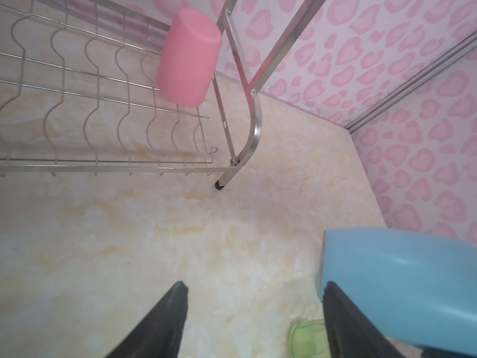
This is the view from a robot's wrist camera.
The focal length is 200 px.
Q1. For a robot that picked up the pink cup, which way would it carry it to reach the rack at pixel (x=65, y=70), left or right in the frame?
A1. left

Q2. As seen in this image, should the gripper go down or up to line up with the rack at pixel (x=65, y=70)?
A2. up

